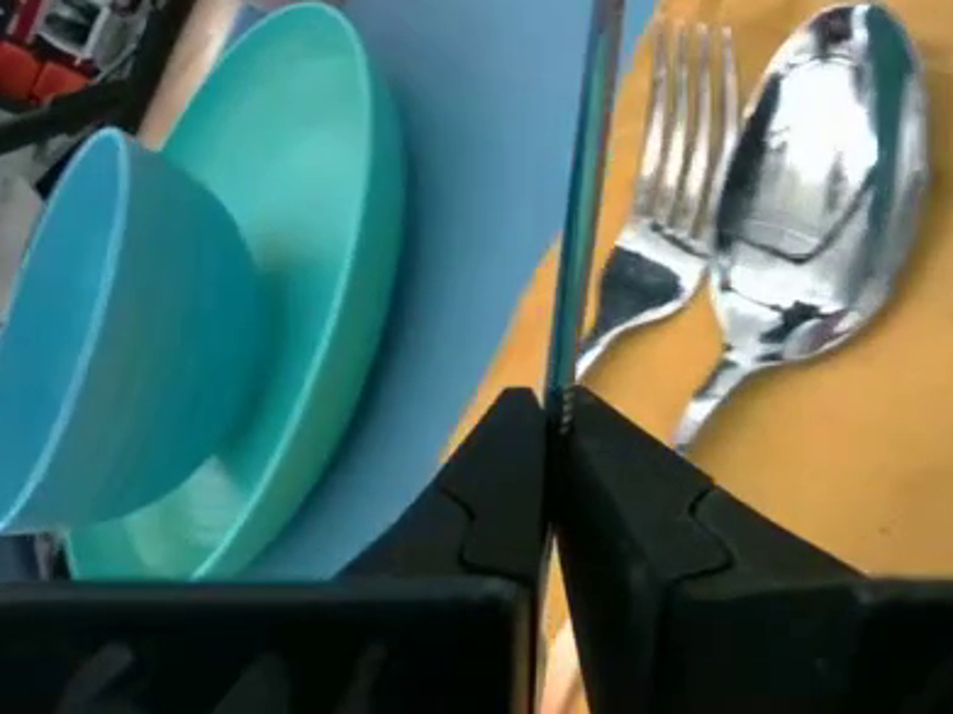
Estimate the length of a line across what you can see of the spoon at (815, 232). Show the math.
Physical size: about 3.3 cm
Edges: (716, 216), (911, 248)
Size in pixels = sqrt((911 - 716)^2 + (248 - 216)^2) = 198 px
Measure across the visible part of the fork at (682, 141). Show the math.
Physical size: about 6.5 cm
Edges: (640, 325), (709, 29)
Size in pixels = sqrt((709 - 640)^2 + (325 - 29)^2) = 304 px
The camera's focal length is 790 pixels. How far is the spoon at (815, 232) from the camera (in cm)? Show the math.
Distance from the camera = focal length * physical size / size in pixels = 790 * 3.3 / 198 = 13.2 cm
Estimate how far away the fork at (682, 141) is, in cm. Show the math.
Distance from the camera = focal length * physical size / size in pixels = 790 * 6.5 / 304 = 16.9 cm
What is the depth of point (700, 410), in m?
0.143
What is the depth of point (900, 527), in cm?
11.4
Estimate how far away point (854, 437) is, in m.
0.120
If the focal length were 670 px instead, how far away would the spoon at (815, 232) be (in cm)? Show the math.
Distance from the camera = focal length * physical size / size in pixels = 670 * 3.3 / 198 = 11.2 cm
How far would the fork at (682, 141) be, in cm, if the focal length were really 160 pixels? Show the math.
Distance from the camera = focal length * physical size / size in pixels = 160 * 6.5 / 304 = 3.4 cm
